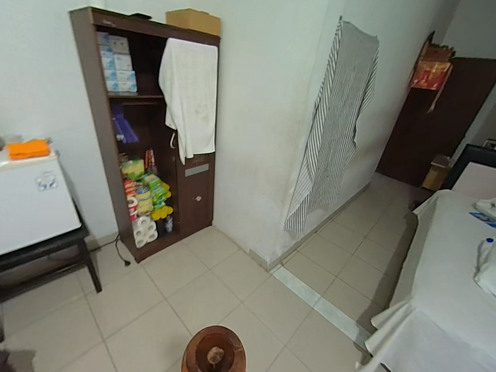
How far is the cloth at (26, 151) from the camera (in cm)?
109.8
